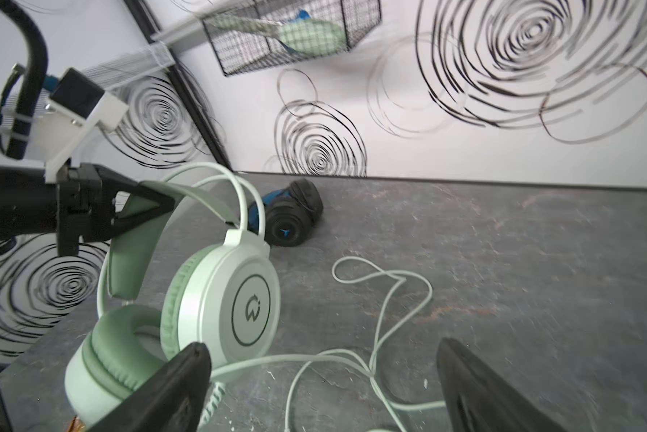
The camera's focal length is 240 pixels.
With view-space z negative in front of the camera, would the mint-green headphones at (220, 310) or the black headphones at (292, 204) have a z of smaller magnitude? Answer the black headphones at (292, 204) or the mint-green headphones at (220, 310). the mint-green headphones
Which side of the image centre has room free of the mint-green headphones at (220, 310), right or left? right
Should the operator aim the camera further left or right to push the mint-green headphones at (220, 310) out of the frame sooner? right
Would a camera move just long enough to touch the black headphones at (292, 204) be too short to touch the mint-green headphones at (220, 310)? no
